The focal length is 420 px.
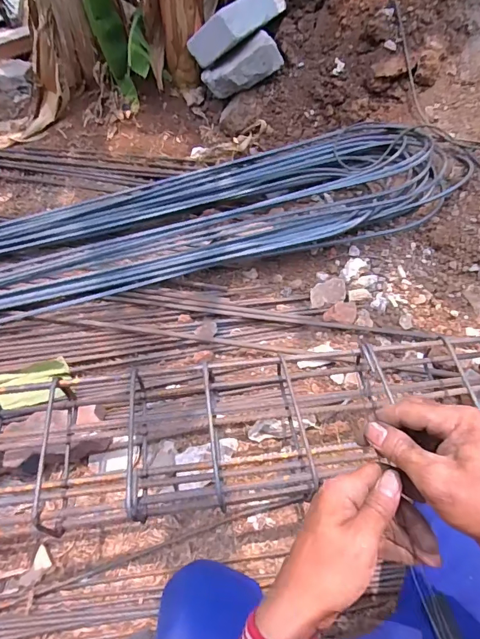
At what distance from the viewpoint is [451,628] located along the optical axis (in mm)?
452

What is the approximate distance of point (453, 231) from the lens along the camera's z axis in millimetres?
1082

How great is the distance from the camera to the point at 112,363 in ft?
3.490

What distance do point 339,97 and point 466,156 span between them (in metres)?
0.426

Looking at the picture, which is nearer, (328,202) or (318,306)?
(318,306)

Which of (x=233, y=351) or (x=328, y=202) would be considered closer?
(x=233, y=351)

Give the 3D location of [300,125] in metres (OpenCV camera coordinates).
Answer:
(0.197, -0.632, 1.365)

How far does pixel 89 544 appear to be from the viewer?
2.698ft

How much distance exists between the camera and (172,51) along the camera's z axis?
56.90 inches

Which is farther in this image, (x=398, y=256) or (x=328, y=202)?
(x=328, y=202)

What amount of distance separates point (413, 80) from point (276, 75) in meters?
0.433

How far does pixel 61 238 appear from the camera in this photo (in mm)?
1232

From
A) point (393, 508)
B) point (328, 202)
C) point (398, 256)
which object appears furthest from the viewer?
point (328, 202)

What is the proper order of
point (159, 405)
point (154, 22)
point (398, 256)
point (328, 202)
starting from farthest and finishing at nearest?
point (154, 22), point (328, 202), point (398, 256), point (159, 405)

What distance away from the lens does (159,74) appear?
1520 mm

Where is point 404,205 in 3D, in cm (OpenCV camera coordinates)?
(44.6, -30.8, 114.1)

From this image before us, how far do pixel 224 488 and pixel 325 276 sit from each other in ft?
2.240

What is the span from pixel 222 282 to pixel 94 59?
39.83 inches

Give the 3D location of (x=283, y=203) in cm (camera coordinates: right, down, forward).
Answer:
(13.0, -34.6, 125.0)

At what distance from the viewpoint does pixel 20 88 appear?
1825 mm

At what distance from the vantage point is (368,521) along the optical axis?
12.05 inches

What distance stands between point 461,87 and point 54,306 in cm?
127.4

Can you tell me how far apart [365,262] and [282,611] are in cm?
96.2
